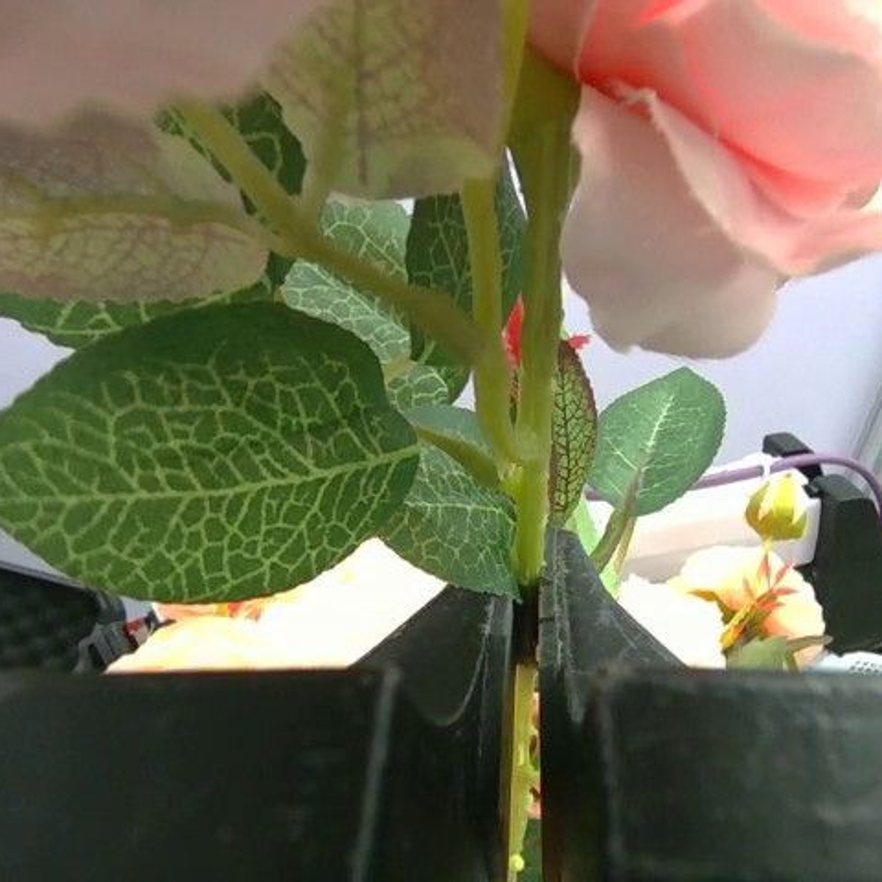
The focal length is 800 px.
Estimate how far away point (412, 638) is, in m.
0.091
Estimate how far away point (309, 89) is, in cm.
6.5
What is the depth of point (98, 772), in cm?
3.1
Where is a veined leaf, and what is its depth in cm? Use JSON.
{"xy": [193, 467], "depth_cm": 8.7}
